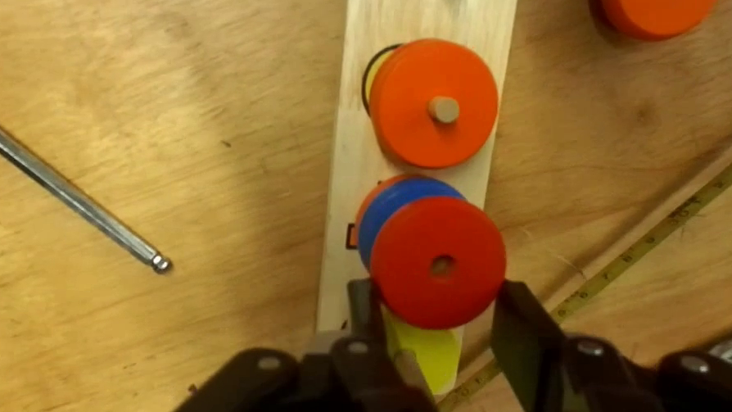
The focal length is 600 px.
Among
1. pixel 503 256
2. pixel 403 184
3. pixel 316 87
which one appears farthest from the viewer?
pixel 316 87

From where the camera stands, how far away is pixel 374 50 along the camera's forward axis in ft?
0.63

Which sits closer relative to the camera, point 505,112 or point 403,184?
point 403,184

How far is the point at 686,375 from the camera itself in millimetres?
119

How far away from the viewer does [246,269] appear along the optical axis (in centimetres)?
22.0

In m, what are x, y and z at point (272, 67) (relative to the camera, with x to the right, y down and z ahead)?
(-0.033, -0.048, 0.210)

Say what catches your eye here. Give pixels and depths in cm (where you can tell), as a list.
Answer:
- round orange block (440, 305): 16.2 cm
- wooden table (50, 337): 21.4 cm
- pegboard (348, 131): 19.6 cm
- round blue block (387, 210)

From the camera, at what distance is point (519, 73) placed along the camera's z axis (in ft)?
0.73

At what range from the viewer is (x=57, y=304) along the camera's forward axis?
21.3 centimetres

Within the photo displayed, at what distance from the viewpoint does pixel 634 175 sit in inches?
9.19

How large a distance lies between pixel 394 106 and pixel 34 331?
6.10 inches

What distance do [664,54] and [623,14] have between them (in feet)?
0.12

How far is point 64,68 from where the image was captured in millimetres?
201

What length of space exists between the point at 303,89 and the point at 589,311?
0.461ft

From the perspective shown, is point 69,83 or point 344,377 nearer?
point 344,377

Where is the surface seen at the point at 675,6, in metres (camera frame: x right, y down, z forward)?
(0.099, -0.064, 0.204)

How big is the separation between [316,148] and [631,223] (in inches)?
4.89

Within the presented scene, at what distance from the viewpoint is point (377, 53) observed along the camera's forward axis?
0.19 m
